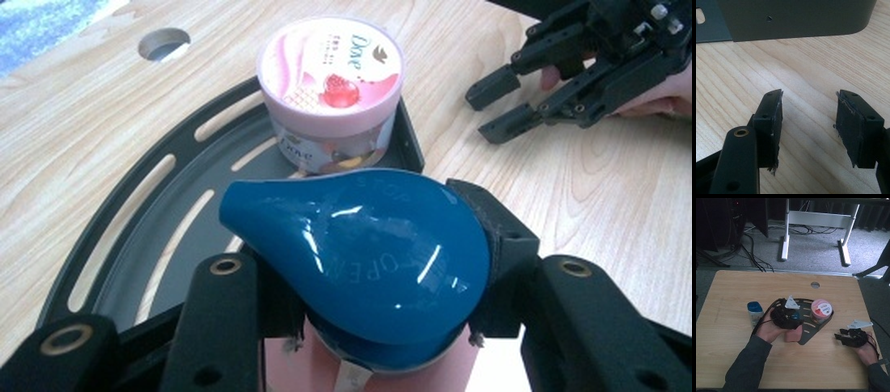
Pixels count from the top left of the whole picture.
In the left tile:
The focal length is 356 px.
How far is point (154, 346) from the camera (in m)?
0.068
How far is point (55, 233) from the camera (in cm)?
24.6
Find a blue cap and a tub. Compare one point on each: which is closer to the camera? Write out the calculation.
Blue cap: pixel (368, 262), depth ≈ 6.8 cm
Tub: pixel (330, 87), depth ≈ 21.8 cm
Comparison: 6.8 < 21.8
Closer to the camera: blue cap
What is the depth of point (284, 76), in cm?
22.3
